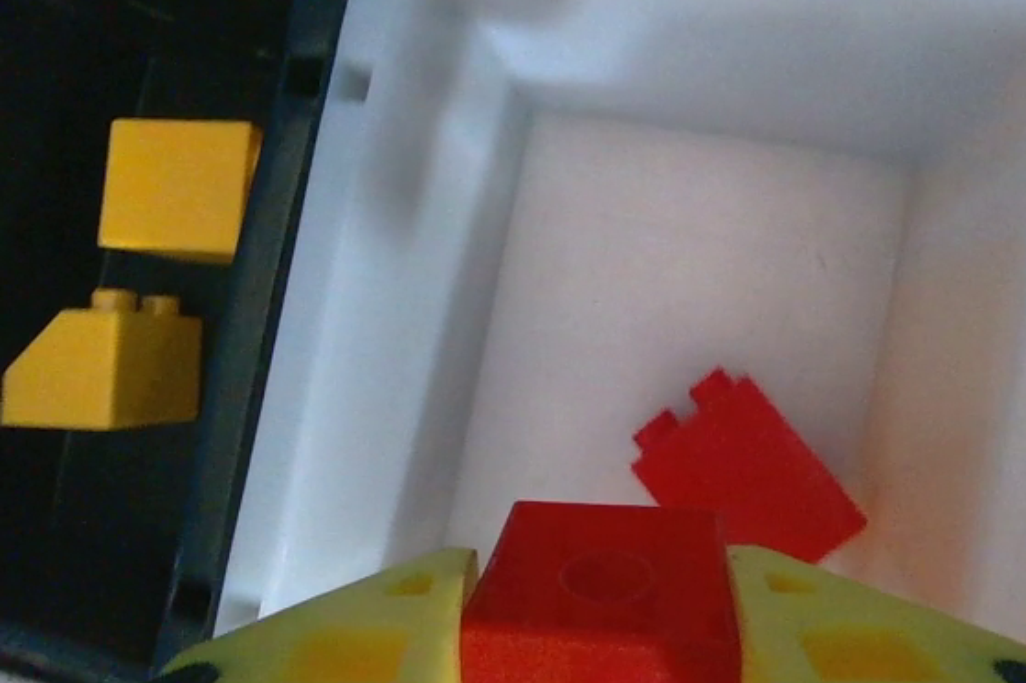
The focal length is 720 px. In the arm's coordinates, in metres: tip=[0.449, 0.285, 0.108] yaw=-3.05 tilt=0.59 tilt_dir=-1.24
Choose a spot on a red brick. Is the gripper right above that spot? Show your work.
Red brick: at (601, 654)
Going straight down, the gripper lands at: (600, 588)
Offset right in the picture ≈ 0.004 m
Offset up in the picture ≈ -0.001 m
Picture right, in the arm's axes = (cos(yaw), sin(yaw)) = (cos(-3.05), sin(-3.05)) = (-0.996, -0.091)
Picture up, in the arm's axes = (-sin(yaw), cos(yaw)) = (0.091, -0.996)
Move = offset right × picture right + offset up × picture up = 0.004 × (-0.996, -0.091) + (-0.001) × (0.091, -0.996) = (-0.004, 0.001) m
Target = tip + move = (0.449, 0.285) + (-0.004, 0.001) = (0.445, 0.286) m
Distance to move = √((-0.004)² + 0.001²) = 0.004 m
Lined up (within 0.02 m)? 0.004 < 0.02, so yes
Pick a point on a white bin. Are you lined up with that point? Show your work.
White bin: at (432, 149)
Going straight down, the gripper lands at: (600, 588)
Offset right in the picture ≈ -0.037 m
Offset up in the picture ≈ 0.073 m
Picture right, in the arm's axes = (cos(yaw), sin(yaw)) = (cos(-3.05), sin(-3.05)) = (-0.996, -0.091)
Picture up, in the arm's axes = (-sin(yaw), cos(yaw)) = (0.091, -0.996)
Move = offset right × picture right + offset up × picture up = -0.037 × (-0.996, -0.091) + 0.073 × (0.091, -0.996) = (0.043, -0.069) m
Target = tip + move = (0.449, 0.285) + (0.043, -0.069) = (0.492, 0.216) m
Distance to move = √(0.043² + (-0.069)²) = 0.081 m
Lined up (within 0.02 m)? 0.081 ≥ 0.02, so no
